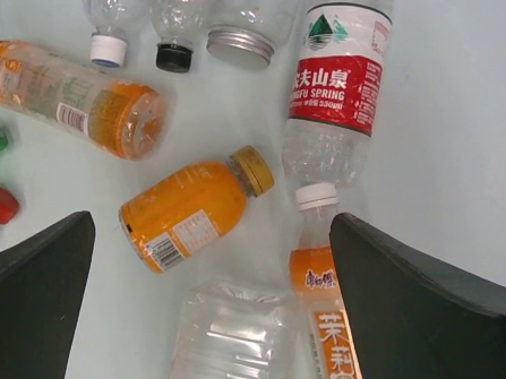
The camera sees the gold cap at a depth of 342 mm.
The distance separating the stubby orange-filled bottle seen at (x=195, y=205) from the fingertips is 174 mm.
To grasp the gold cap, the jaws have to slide right.
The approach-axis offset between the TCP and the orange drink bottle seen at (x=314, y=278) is 50 mm.
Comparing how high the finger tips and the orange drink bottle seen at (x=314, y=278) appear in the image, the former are higher.
